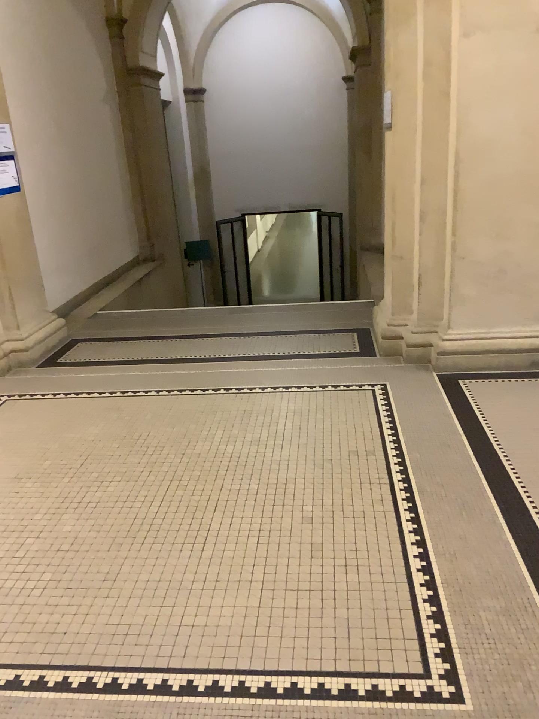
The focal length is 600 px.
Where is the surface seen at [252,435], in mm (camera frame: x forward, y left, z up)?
(3375, 88, -474)

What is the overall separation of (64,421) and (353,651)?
245 cm

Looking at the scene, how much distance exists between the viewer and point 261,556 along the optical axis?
238 centimetres

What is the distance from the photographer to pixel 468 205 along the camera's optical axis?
378 cm

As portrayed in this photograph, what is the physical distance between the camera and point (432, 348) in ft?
13.7

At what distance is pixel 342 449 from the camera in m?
3.14

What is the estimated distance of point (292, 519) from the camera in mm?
2592

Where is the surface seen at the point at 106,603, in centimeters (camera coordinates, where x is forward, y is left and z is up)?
(218, 59, -92)

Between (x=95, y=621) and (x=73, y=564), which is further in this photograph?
(x=73, y=564)

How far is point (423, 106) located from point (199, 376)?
7.67ft

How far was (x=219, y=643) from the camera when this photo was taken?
6.47 ft

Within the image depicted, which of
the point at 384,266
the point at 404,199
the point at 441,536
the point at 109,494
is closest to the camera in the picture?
the point at 441,536

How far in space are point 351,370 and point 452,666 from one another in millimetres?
2494

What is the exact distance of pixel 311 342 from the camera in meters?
4.75

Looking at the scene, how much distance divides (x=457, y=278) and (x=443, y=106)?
107 centimetres

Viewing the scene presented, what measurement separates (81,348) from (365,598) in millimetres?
3562

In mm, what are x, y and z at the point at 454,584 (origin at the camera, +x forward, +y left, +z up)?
(2148, -672, -837)

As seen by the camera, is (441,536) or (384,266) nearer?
(441,536)

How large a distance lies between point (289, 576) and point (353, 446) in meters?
1.03

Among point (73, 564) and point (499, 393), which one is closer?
point (73, 564)

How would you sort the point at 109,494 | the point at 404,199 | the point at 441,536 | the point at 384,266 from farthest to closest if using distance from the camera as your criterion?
the point at 384,266 > the point at 404,199 > the point at 109,494 > the point at 441,536

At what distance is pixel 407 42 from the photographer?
12.4ft

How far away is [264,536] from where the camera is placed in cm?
250
